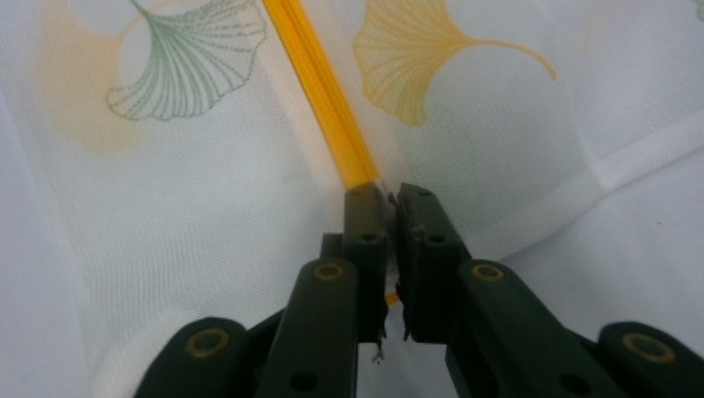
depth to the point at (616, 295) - 11.8 cm.
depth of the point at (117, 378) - 11.2 cm.
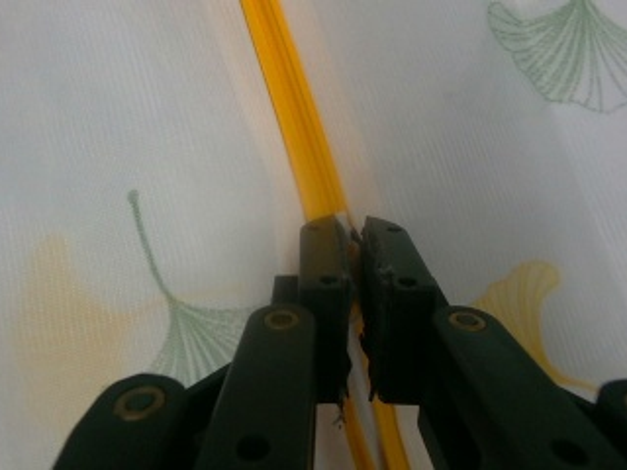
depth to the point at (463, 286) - 11.5 cm.
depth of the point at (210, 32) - 11.7 cm.
